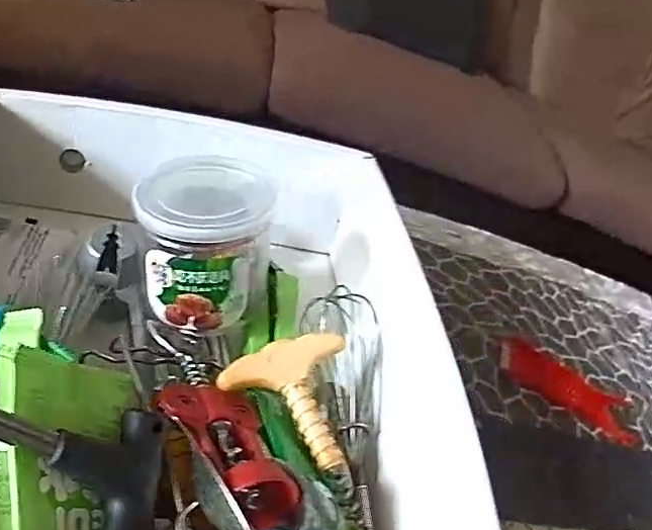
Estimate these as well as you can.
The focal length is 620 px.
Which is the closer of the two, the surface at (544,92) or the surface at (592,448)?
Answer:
The surface at (592,448)
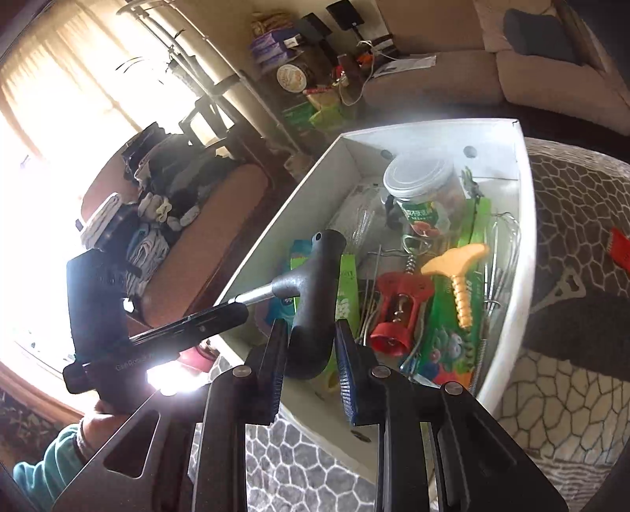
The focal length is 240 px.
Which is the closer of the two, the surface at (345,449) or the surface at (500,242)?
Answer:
The surface at (345,449)
